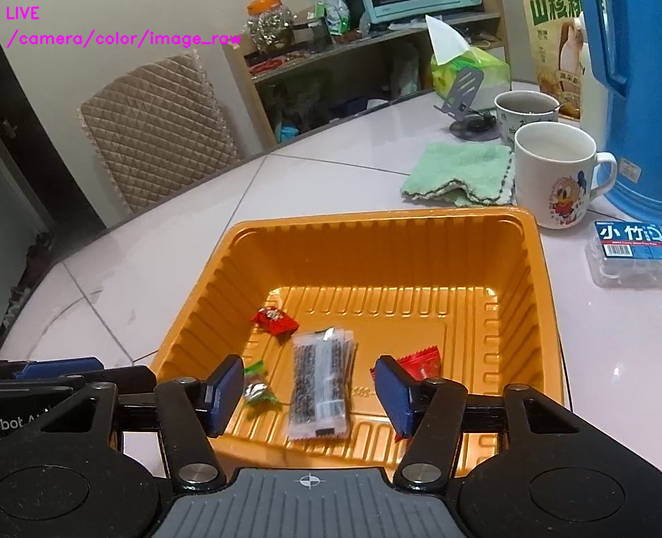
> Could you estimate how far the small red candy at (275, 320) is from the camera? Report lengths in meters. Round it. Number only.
0.32
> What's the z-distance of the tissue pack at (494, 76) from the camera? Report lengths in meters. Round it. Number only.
0.49
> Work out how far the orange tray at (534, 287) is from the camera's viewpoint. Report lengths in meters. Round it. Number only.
0.22
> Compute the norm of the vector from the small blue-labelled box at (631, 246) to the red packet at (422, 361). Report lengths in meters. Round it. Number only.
0.21
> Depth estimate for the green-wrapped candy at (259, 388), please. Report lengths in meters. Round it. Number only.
0.28
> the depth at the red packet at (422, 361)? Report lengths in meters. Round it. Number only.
0.26
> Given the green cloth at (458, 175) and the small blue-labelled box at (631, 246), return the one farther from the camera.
green cloth
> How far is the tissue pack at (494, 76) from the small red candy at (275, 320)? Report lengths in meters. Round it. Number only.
0.48
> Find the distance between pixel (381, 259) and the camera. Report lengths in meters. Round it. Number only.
0.32
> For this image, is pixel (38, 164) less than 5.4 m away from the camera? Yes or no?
yes
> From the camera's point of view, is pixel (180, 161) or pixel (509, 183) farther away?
pixel (180, 161)
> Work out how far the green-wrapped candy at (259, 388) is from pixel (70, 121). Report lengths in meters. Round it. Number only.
1.37
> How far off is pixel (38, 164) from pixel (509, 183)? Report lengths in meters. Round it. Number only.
3.26
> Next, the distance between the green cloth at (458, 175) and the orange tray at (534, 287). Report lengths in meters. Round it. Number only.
0.21
